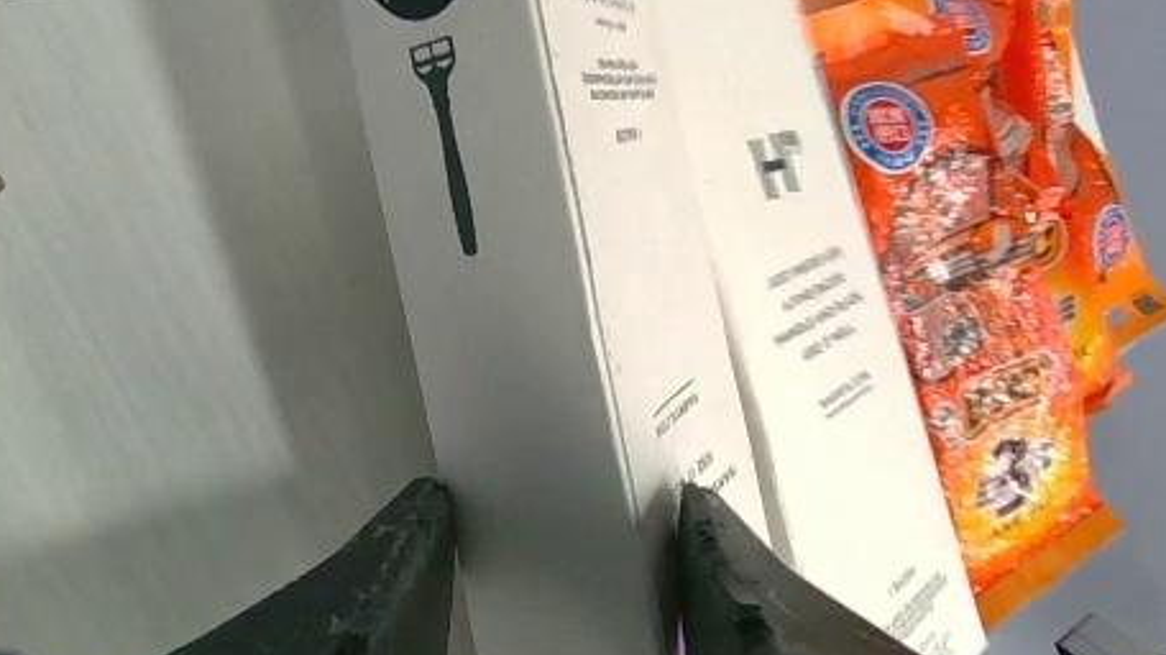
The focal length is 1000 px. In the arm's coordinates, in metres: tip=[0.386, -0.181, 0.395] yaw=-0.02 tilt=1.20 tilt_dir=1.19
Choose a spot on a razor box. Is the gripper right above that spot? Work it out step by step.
Razor box: at (530, 254)
Going straight down, the gripper lands at: (571, 494)
Offset right in the picture ≈ -0.024 m
Offset up in the picture ≈ 0.029 m
Picture right, in the arm's axes = (cos(yaw), sin(yaw)) = (cos(-0.02), sin(-0.02)) = (1.000, -0.020)
Picture up, in the arm's axes = (-sin(yaw), cos(yaw)) = (0.020, 1.000)
Move = offset right * picture right + offset up * picture up = -0.024 * (1.000, -0.020) + 0.029 * (0.020, 1.000) = (-0.023, 0.029) m
Goal = tip + move = (0.386, -0.181) + (-0.023, 0.029) = (0.363, -0.152) m
Distance to move = sqrt((-0.023)^2 + 0.029^2) = 0.037 m
Lined up (within 0.02 m)? 0.037 >= 0.02, so no
